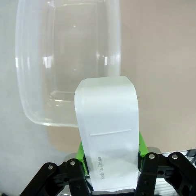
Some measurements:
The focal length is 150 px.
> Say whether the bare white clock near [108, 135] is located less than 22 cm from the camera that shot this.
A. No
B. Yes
B
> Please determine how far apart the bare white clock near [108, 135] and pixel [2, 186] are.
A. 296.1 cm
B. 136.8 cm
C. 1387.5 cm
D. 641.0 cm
A
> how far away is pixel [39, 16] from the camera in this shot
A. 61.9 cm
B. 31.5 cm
B
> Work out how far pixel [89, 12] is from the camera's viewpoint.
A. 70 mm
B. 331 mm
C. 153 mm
B
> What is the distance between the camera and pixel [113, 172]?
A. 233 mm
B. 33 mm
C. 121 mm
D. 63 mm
C
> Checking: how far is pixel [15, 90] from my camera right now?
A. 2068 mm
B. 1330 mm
B
